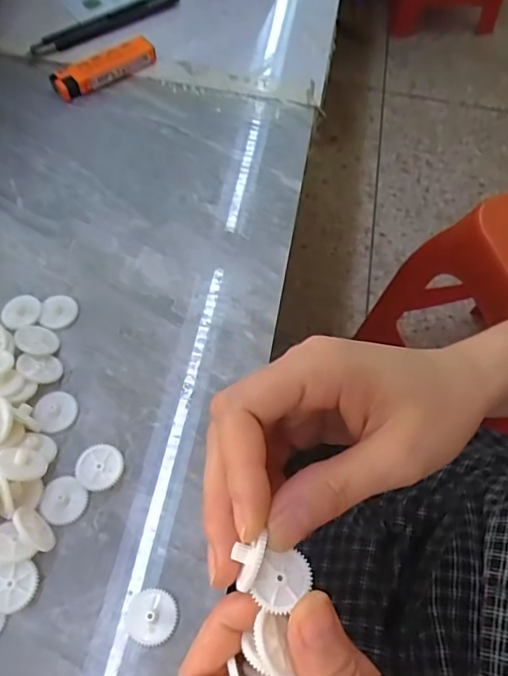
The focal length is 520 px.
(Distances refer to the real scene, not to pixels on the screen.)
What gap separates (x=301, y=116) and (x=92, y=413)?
27.1 cm

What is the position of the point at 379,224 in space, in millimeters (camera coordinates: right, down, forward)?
(336, -304, 1391)

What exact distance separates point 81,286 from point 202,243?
7.7 centimetres

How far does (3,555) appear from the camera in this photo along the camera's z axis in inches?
8.71

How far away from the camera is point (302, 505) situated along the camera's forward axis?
0.596 feet

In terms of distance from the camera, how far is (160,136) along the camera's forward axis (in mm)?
376

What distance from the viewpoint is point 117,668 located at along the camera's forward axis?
0.703ft

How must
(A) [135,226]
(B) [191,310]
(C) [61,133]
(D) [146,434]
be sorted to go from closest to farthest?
(D) [146,434], (B) [191,310], (A) [135,226], (C) [61,133]

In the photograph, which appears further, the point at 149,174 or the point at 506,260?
the point at 506,260

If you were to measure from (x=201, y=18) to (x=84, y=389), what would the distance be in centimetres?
35.7

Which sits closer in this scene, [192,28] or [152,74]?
[152,74]

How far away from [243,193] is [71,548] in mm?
237

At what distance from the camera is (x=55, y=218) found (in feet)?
1.09

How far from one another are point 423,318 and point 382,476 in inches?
43.43

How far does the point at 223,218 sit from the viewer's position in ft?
1.11

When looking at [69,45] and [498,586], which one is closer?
[498,586]

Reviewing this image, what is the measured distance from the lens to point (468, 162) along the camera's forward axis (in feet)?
5.22

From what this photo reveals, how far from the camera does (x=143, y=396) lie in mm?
274

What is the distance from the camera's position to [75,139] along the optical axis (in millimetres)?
370

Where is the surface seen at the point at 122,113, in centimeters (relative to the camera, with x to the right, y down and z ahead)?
(-9.8, -16.7, 38.8)

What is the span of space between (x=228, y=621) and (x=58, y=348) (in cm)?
16.9

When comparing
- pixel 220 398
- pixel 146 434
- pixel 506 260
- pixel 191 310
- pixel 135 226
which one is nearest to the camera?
pixel 220 398

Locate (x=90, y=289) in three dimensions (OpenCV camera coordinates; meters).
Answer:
(-0.096, -0.028, 0.306)
